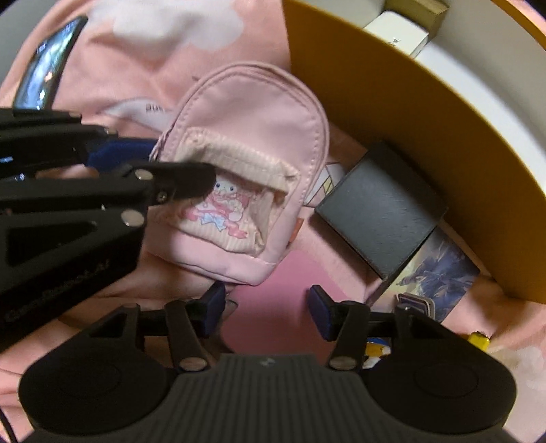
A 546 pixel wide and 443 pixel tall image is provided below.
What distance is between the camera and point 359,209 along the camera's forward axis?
16.0 cm

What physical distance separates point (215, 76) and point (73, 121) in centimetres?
6.6

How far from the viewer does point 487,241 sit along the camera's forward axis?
0.483ft

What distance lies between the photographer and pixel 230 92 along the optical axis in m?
0.098

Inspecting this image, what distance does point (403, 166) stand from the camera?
156 millimetres

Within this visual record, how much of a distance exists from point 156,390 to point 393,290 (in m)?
0.166

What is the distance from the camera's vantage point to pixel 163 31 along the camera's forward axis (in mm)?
110

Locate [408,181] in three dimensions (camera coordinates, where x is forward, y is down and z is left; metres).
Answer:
(0.155, -0.034, -0.096)

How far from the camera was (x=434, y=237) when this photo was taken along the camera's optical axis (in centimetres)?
15.8

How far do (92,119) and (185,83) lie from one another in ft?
0.202

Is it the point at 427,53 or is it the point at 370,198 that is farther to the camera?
the point at 427,53

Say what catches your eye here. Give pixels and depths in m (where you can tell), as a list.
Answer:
- pouch [246,136]: 0.107 m
- small yellow toy [479,339]
- picture card [440,269]: 0.154 m
- black square case [382,208]: 0.157 m
- orange box [392,102]: 0.127 m

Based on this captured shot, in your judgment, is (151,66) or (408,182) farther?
(408,182)

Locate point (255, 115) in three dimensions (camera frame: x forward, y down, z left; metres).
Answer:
(0.104, -0.050, 0.006)

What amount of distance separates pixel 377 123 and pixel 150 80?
0.496 ft

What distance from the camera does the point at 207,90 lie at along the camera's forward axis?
96 millimetres

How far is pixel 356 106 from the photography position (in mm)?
158

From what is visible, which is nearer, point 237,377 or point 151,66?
point 237,377
